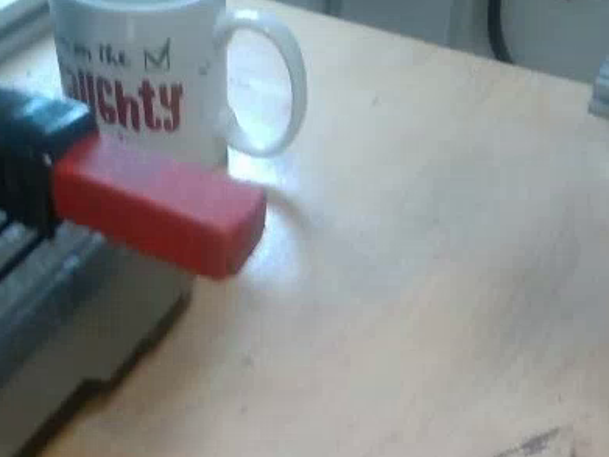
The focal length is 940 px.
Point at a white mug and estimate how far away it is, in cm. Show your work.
Location: (144, 27)
Endpoints: (58, 58), (301, 58)
Apparent span = 301 - 58 = 243 px
Physical span ≈ 11.3 cm
Distance from the camera = focal length · physical span / apparent span = 940 · 11.3 / 243 = 43.7 cm
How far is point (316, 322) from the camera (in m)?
0.413
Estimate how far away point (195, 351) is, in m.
0.393
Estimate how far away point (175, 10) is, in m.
0.418
